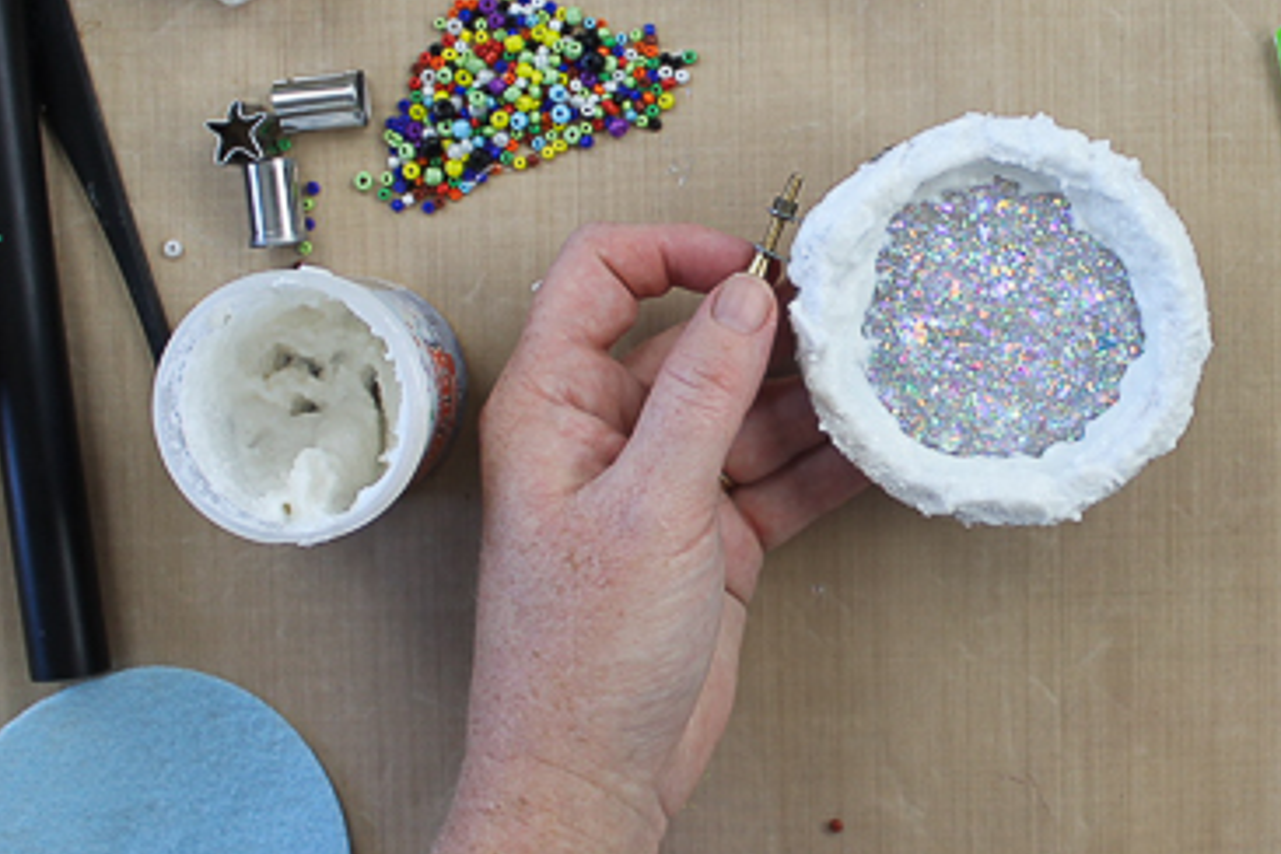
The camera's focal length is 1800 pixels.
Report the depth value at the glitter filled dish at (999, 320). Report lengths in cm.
The depth is 41.6 centimetres.
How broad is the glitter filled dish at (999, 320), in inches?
I'd say 3.9 inches.
